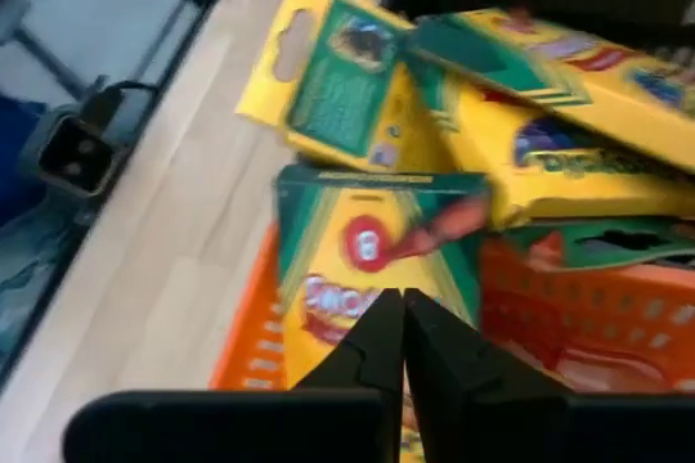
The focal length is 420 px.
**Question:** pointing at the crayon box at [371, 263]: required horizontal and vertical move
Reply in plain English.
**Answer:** Move 0.3 inches left and 0.3 inches up.

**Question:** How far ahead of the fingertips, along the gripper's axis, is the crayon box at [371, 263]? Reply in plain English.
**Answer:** Still 0.4 inches.

